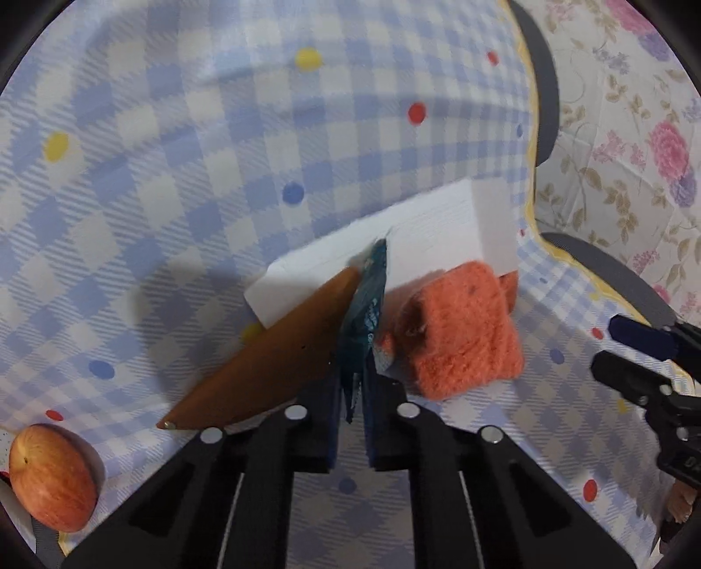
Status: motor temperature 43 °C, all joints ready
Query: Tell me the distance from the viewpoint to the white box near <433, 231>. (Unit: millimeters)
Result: 143
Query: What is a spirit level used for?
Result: A spirit level is used to check whether a surface is perfectly horizontal or vertical.
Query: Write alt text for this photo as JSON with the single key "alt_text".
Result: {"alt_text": "A black gripper over a blue and white checked cloth with a brown tapered object, a white box-like object and a fuzzy orange item"}
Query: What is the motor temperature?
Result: The motor temperature is 43 °C.
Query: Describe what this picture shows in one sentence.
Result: A black two-fingered gripper reaches over a checked cloth with colored dots, where a dark teal item, a brown tapered object, a white box-like object and a fuzzy orange item sit close together, with a round reddish fruit off to the left.
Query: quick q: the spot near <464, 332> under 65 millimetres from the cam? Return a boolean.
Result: false
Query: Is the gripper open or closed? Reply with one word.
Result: Closed
